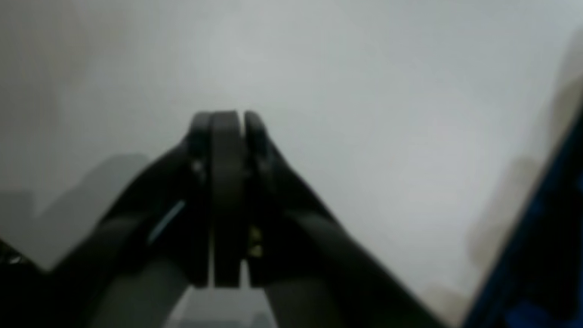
**Tell me the distance from the viewpoint to the spot at (253, 91). In inches, please. Leave out the unit.**
7.5

**What's the range from the camera to the spot at (276, 139)? In inches, please. Leave out the unit.**
7.5

**How long would a straight line from the spot at (167, 13) to the spot at (208, 298) be? In inches, please. Leave out the unit.**
5.4

**From the camera's viewpoint, is the spot at (332, 236) closer in than the spot at (167, 13)? Answer yes or no.**
Yes.

**For this image, determine the depth of the spot at (403, 199). In inches, please. Leave out the unit.**
7.5

